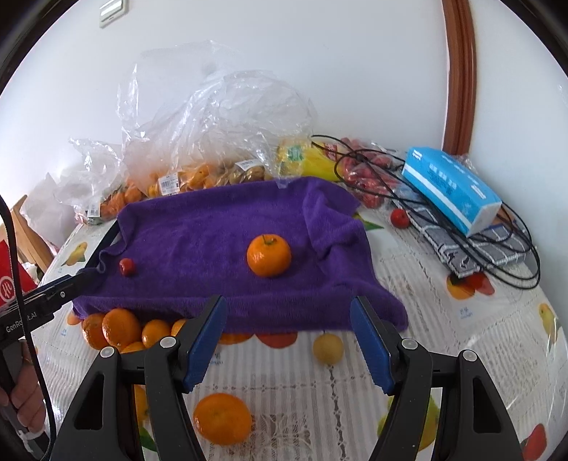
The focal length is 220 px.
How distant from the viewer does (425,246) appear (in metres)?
0.245

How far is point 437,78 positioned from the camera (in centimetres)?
35.1

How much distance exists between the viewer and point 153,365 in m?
0.055

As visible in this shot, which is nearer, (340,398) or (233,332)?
(340,398)

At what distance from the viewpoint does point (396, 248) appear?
0.792 ft

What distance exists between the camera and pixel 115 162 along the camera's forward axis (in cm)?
27.7

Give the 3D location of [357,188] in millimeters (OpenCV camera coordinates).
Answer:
(101, -59, 292)

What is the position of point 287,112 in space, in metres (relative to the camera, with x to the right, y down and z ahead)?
(0.004, -0.163, 0.277)

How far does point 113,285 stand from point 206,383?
0.626 ft

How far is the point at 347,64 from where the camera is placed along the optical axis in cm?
36.2

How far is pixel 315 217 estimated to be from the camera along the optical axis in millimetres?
256

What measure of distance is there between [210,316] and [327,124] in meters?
0.470

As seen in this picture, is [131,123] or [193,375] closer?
[193,375]

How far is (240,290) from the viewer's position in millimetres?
215

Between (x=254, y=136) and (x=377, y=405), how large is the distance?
300mm

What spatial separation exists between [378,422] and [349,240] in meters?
0.163

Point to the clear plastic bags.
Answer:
[198, 179]

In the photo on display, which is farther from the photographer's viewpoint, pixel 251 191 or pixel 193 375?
pixel 251 191
